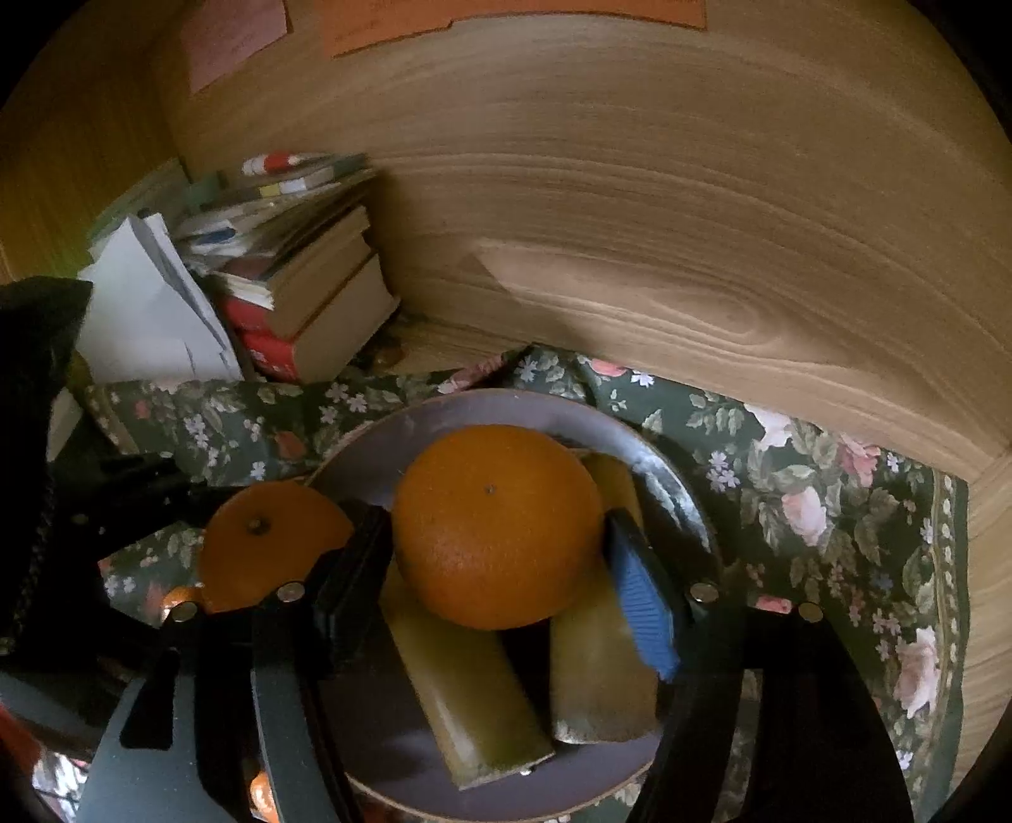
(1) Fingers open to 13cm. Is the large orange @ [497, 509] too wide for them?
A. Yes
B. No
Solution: B
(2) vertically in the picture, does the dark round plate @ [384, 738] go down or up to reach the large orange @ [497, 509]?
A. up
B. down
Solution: A
